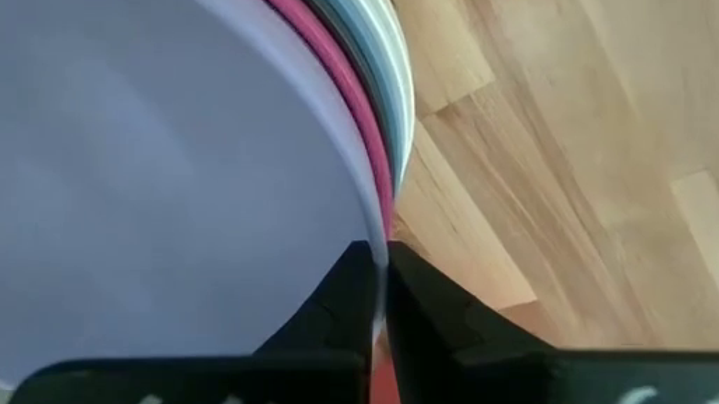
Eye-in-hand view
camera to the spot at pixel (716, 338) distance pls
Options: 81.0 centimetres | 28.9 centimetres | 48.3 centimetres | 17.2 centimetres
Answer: 28.9 centimetres
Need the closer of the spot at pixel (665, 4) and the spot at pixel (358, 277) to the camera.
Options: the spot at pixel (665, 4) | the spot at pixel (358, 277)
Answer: the spot at pixel (358, 277)
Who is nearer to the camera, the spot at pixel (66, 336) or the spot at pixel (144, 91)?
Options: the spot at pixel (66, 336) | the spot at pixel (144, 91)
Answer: the spot at pixel (144, 91)
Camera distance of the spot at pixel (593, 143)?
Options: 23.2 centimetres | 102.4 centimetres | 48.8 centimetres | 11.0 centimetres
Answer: 23.2 centimetres
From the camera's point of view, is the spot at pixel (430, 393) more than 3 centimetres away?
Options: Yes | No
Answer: Yes
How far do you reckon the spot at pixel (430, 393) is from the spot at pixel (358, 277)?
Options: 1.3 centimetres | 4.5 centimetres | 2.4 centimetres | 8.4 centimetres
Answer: 2.4 centimetres
